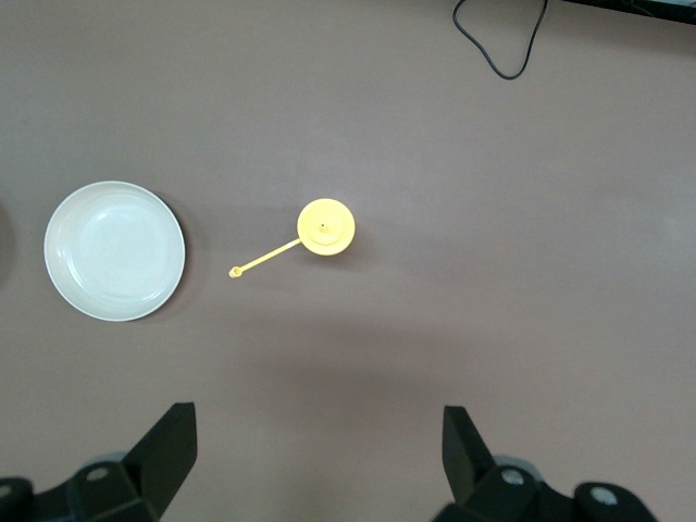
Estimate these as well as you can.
fingertip plane to the bottle at 325,227: 297 millimetres.
